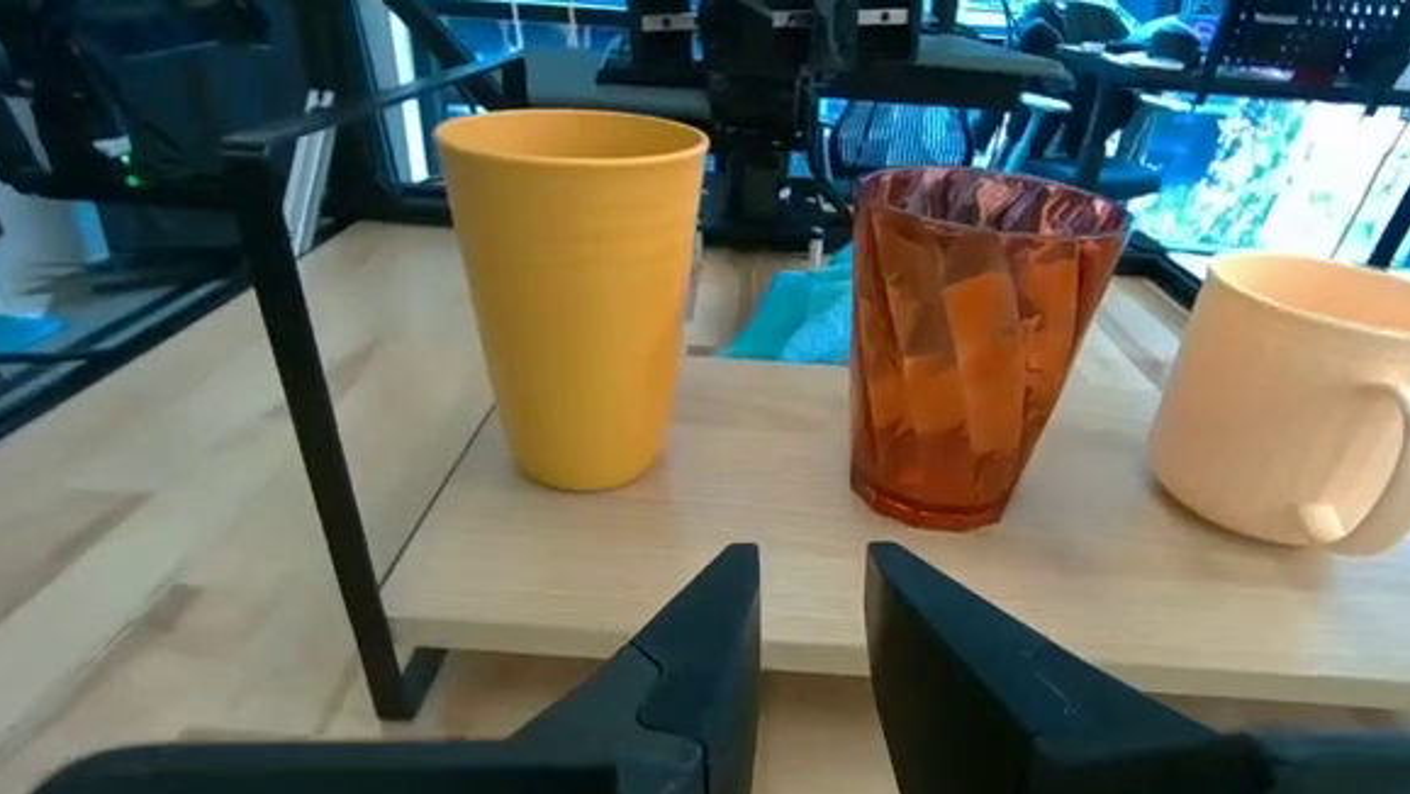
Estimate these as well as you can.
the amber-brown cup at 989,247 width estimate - 7.1 centimeters
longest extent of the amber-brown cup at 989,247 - 13.0 centimeters
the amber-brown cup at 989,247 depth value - 22.5 centimeters
